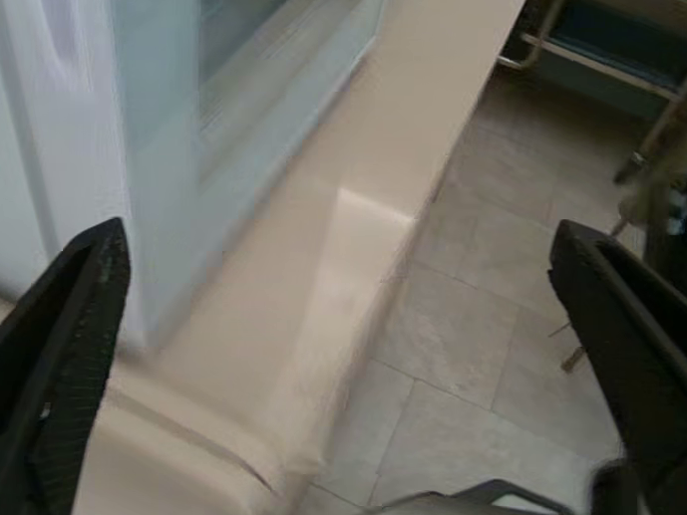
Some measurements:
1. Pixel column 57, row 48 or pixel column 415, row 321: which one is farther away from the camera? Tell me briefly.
Pixel column 415, row 321 sits farther back.
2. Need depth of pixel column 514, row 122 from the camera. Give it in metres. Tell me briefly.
Roughly 2.26 m.
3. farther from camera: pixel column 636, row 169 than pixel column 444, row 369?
Yes.
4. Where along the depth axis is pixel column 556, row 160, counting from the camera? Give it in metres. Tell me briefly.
Roughly 2.20 m from the viewpoint.
